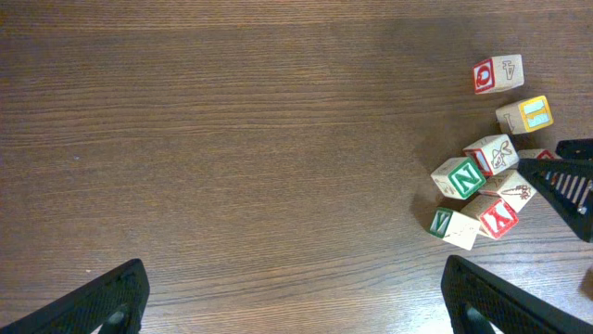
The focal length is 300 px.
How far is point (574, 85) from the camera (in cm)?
33.1
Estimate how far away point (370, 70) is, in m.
0.310
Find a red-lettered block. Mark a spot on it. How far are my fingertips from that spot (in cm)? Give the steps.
Where the fingertips would meet: pixel (295, 274), depth ≈ 9.5 cm
Red-lettered block: pixel (488, 208), depth ≈ 28.7 cm
Ahead = object depth - fingertip depth = 28.7 - 9.5 = 19.2 cm
Right of the fingertips ≈ 18.4 cm
Down from the fingertips ≈ 0.6 cm
Straight-line distance = √(ahead² + right² + down²) = √(19.2² + 18.4² + 0.6²) = 26.6 cm
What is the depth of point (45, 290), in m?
0.283
